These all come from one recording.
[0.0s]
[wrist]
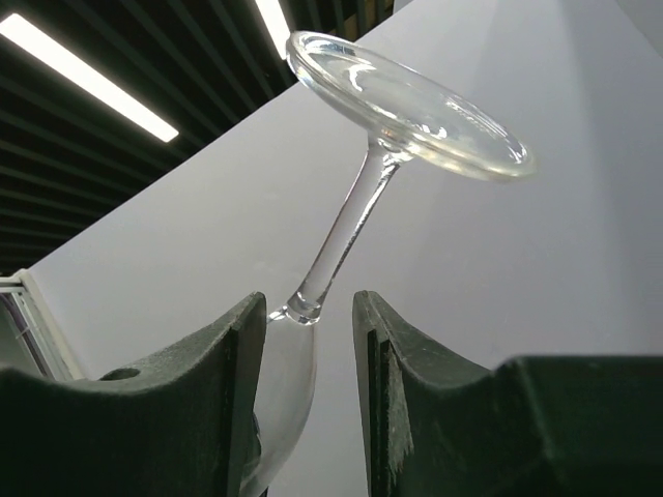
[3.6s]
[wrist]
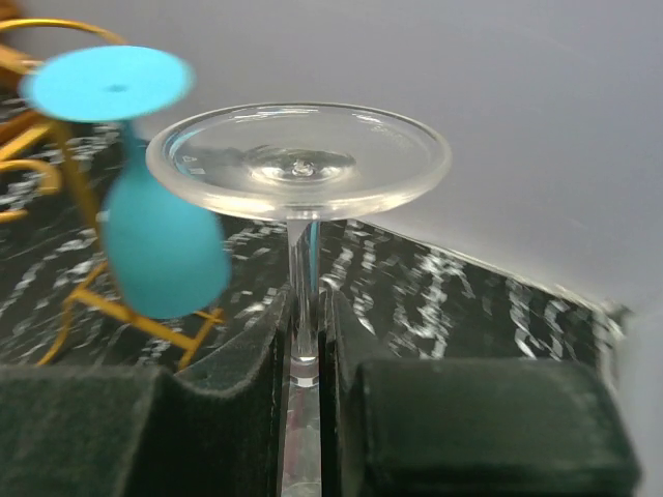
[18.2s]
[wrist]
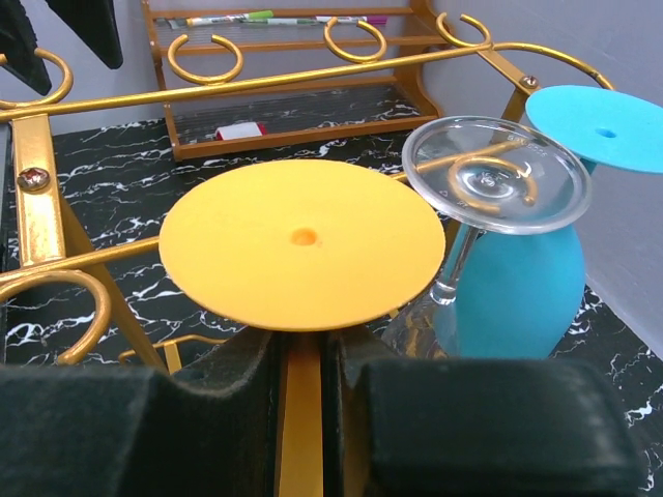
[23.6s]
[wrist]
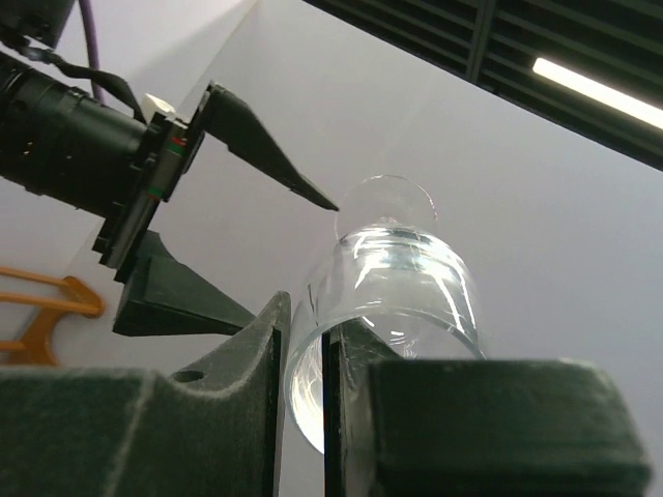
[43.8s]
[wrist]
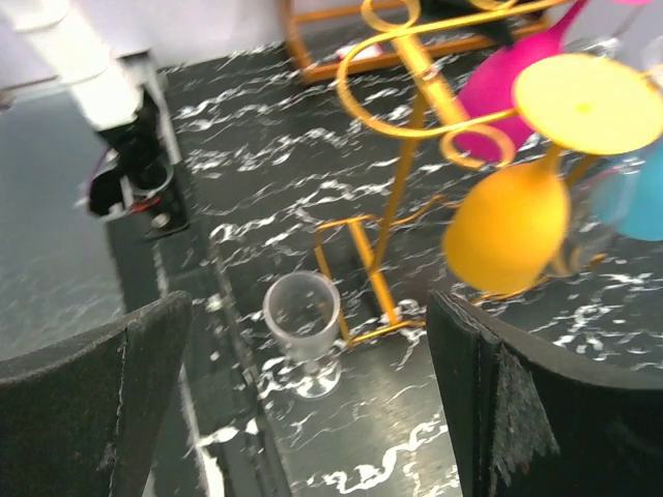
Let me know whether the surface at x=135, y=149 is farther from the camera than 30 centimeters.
yep
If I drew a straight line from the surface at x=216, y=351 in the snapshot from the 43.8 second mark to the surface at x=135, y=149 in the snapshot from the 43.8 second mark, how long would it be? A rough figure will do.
Close to 27 centimeters.
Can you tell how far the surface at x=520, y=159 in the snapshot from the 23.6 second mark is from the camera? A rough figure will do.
About 65 centimeters.
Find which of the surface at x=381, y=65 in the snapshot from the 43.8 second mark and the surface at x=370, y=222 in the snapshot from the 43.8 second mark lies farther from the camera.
I'd go with the surface at x=381, y=65 in the snapshot from the 43.8 second mark.
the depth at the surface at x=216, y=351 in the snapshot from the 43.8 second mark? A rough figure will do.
Around 49 centimeters.
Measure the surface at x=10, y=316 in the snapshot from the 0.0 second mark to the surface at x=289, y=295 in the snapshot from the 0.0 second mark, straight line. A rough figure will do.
Close to 47 centimeters.
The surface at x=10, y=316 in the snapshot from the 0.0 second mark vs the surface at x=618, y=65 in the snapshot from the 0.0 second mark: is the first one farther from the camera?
yep
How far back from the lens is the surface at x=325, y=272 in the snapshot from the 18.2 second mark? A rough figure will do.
Maybe 10 centimeters.
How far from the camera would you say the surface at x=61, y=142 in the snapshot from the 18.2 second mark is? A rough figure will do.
Maybe 66 centimeters.
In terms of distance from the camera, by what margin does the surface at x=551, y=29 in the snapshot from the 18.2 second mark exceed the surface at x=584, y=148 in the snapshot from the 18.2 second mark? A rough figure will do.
38 centimeters farther.
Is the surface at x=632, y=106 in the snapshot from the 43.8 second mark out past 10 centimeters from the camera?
yep
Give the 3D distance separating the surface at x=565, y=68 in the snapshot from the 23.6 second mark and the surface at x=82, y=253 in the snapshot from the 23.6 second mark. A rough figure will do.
approx 227 centimeters
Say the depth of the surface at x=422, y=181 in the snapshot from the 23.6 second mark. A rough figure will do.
About 67 centimeters.
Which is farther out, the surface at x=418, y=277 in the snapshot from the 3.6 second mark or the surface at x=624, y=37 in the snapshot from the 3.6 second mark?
The surface at x=418, y=277 in the snapshot from the 3.6 second mark is further away.
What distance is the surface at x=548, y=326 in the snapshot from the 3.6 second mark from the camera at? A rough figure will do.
It's roughly 57 centimeters from the lens.
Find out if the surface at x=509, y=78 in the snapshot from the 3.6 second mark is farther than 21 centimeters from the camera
yep
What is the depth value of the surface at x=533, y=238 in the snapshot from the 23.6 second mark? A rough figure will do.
Around 62 centimeters.
